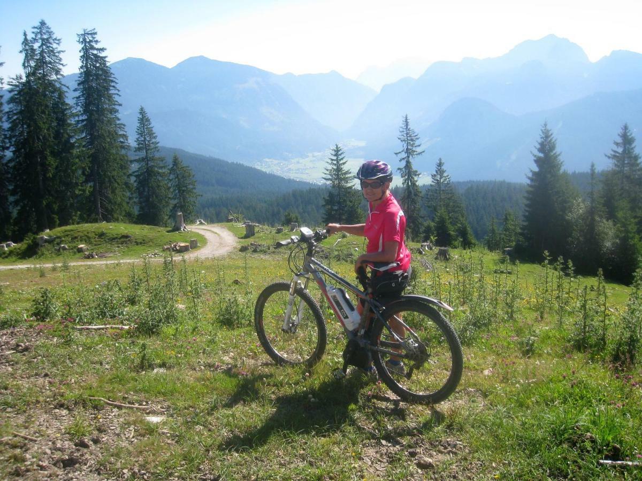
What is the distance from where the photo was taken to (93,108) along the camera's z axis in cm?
3975

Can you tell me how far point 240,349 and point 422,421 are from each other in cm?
317

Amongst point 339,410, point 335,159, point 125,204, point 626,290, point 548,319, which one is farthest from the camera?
point 335,159

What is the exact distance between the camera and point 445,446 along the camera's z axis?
3678 millimetres

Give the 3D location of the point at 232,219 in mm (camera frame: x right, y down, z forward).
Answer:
(-10604, -2467, 47188)

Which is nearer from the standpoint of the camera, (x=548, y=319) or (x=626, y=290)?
(x=548, y=319)

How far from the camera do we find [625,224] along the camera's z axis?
42500 mm

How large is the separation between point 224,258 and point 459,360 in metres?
21.8

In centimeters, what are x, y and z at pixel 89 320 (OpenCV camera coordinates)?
(-414, 143, 704)

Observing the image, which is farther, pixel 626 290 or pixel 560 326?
pixel 626 290

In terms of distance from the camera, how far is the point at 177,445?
11.9ft

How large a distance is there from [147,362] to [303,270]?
2456 mm

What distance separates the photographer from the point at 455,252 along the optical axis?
97.0 ft

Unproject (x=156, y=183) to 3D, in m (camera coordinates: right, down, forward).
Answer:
(-21.76, -7.61, 52.12)

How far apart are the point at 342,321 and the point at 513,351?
9.69 feet

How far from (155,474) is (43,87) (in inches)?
1816

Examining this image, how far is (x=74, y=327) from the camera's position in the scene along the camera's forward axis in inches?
257

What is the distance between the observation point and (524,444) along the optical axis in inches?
136

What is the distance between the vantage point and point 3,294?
10492mm

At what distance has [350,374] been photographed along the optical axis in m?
5.07

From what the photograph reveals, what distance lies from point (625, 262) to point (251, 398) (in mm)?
48954

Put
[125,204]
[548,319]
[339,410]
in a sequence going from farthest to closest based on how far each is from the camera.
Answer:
[125,204], [548,319], [339,410]

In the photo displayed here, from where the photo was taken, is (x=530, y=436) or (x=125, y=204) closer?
(x=530, y=436)
